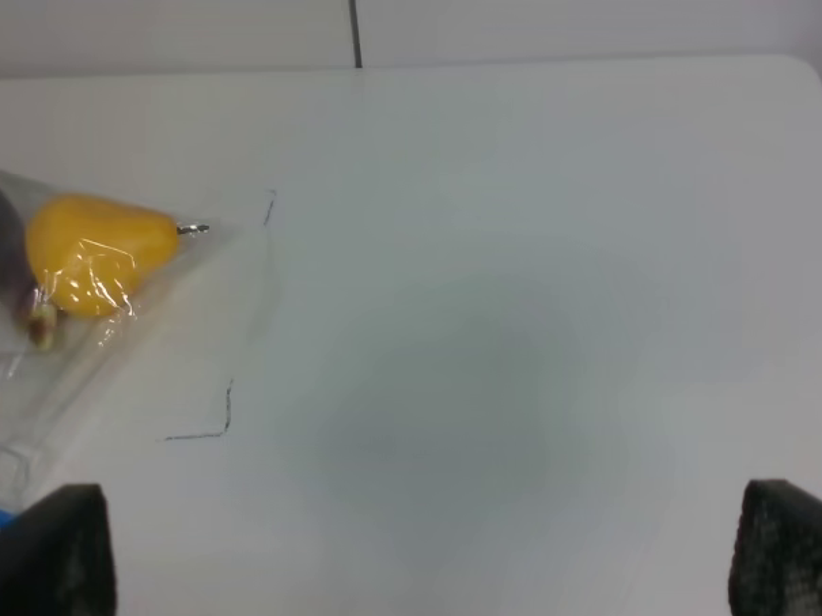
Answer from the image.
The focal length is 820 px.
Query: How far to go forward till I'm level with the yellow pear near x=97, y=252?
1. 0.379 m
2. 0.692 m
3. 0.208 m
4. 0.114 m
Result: 1
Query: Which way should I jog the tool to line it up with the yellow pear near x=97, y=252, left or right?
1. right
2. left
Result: 2
